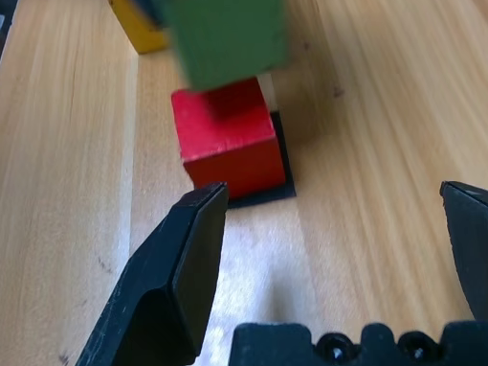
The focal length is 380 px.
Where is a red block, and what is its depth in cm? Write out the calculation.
Pixel: (227, 137)
Edge pixels: (180, 150), (273, 129)
Size in the image = √((273 − 180)² + (150 − 129)²) = 95 px
Actual size ≈ 3.8 cm
Distance = focal length × actual size / size in the image = 380 × 3.8 / 95 = 15.2 cm
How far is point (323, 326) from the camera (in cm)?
15.0
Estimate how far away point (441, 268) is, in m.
0.158
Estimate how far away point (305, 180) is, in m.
0.184
